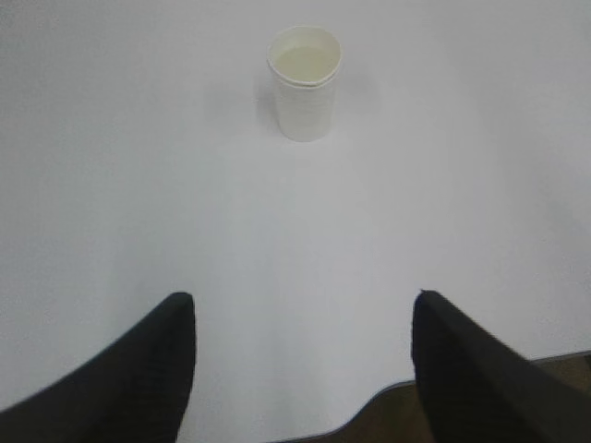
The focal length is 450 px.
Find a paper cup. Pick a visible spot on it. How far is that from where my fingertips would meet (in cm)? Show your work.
Where the fingertips would meet: at (304, 326), depth ≈ 12.0 cm
Paper cup: at (305, 53), depth ≈ 32.9 cm
Ahead = object depth − fingertip depth = 32.9 − 12.0 = 20.9 cm
Right of the fingertips ≈ 0.5 cm
Down from the fingertips ≈ -14.3 cm
Distance = √(ahead² + right² + down²) = √(20.9² + 0.5² + (-14.3)²) = 25.3 cm
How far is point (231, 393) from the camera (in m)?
0.267
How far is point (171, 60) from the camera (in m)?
0.444
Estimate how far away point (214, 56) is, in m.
0.446
